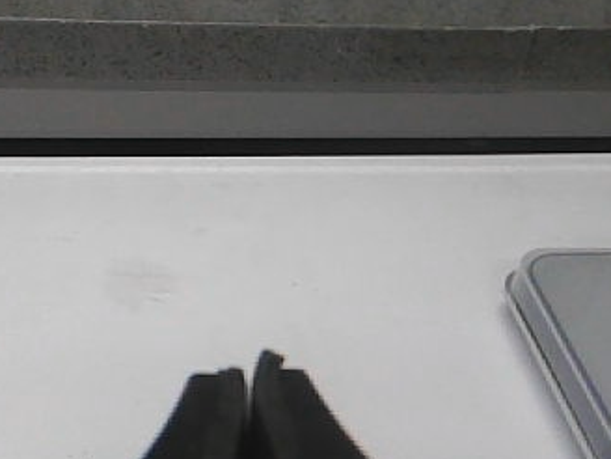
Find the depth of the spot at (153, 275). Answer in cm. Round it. 49 cm
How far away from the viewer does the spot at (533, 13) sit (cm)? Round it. 59 cm
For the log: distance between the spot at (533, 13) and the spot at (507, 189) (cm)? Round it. 11 cm
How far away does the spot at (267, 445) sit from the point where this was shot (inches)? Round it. 4 in
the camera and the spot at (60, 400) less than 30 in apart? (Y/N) Y
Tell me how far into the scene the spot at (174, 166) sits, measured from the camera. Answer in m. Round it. 0.57 m
